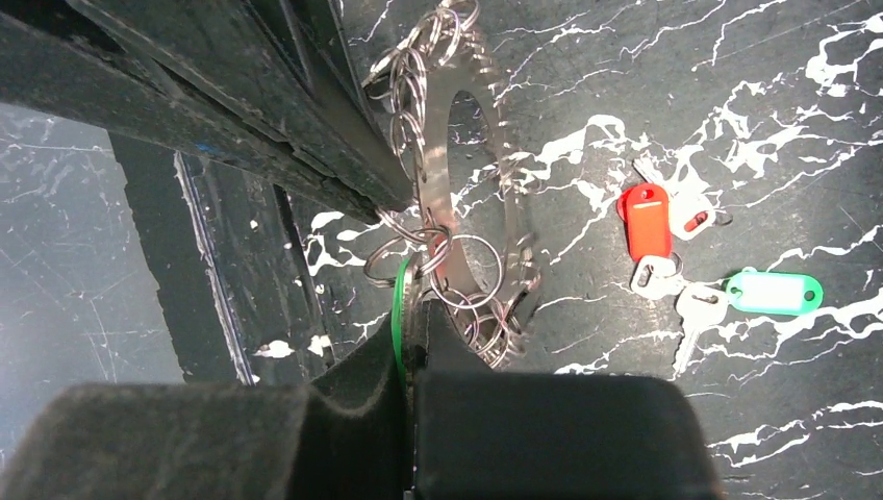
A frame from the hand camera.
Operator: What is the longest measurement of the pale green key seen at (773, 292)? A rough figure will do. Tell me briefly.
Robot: I make the pale green key seen at (773, 292) about 0.05 m.
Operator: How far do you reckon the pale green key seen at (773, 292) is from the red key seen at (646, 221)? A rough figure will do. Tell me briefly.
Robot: About 0.08 m.
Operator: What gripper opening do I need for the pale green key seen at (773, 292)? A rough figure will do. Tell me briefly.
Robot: Around 0.02 m, I'd say.
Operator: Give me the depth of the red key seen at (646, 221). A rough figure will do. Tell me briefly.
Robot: It's roughly 0.25 m from the lens.
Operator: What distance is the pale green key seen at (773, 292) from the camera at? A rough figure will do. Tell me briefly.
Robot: It's about 0.24 m away.
